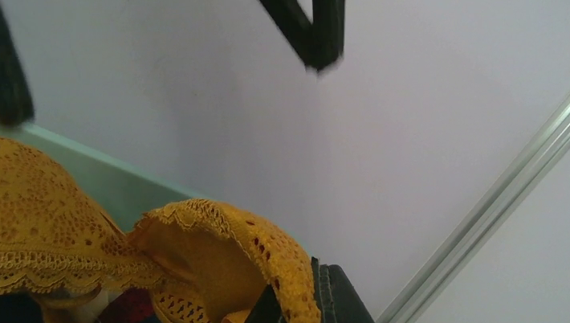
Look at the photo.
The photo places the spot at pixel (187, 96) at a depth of 330 mm.
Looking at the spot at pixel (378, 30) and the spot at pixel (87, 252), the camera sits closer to the spot at pixel (87, 252).
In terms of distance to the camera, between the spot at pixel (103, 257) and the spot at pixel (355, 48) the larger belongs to the spot at pixel (355, 48).
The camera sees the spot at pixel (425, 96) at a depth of 375 mm.
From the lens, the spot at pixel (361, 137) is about 381 mm away.
